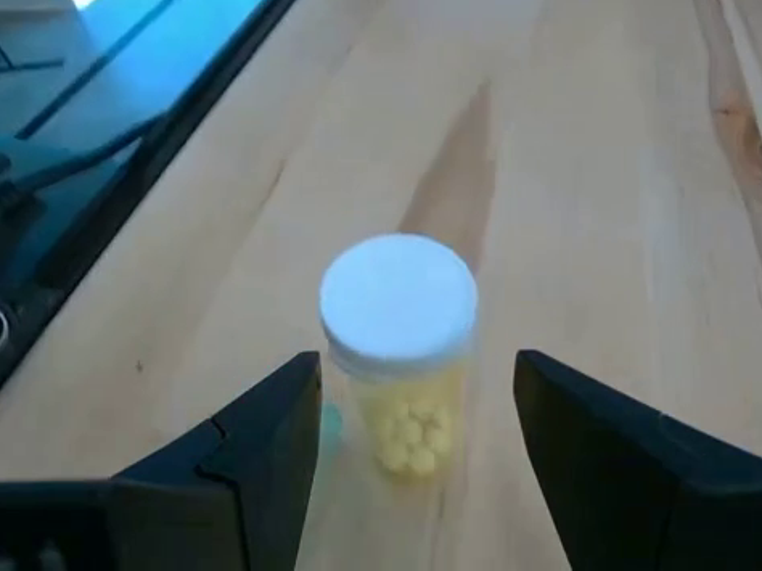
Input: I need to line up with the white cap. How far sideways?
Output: left: 0.007m
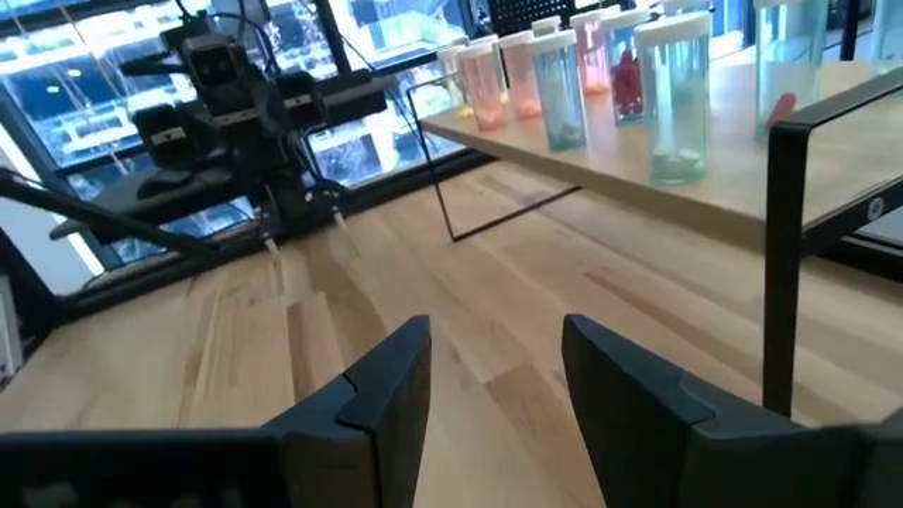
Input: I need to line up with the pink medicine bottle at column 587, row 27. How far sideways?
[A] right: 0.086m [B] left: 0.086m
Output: A
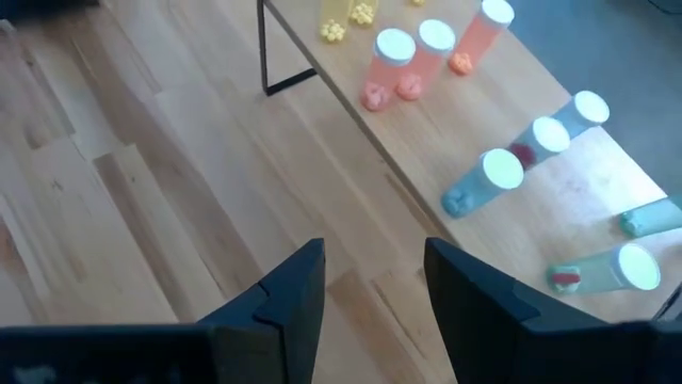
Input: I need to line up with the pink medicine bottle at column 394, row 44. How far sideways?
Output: right: 0.019m
